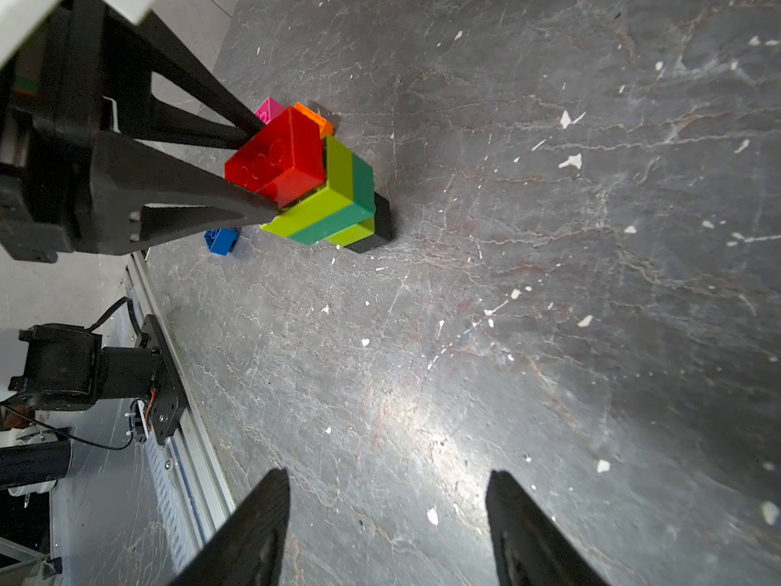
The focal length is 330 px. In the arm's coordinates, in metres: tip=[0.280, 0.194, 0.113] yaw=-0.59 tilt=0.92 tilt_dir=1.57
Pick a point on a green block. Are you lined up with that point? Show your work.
Green block: at (332, 195)
Going straight down, the gripper lands at: (510, 440)
Gap right in the image ~ -0.062 m
Gap up in the image ~ 0.121 m
Image right, in the arm's axes = (cos(yaw), sin(yaw)) = (cos(-0.59), sin(-0.59)) = (0.831, -0.556)
Image up, in the arm's axes = (-sin(yaw), cos(yaw)) = (0.556, 0.831)
Move = gap right * image right + gap up * image up = -0.062 * (0.831, -0.556) + 0.121 * (0.556, 0.831) = (0.016, 0.135) m
Goal = tip + move = (0.280, 0.194) + (0.016, 0.135) = (0.296, 0.329) m
Length of the move = sqrt(0.016**2 + 0.135**2) = 0.136 m
Lined up (within 0.02 m)? 0.136 >= 0.02, so no
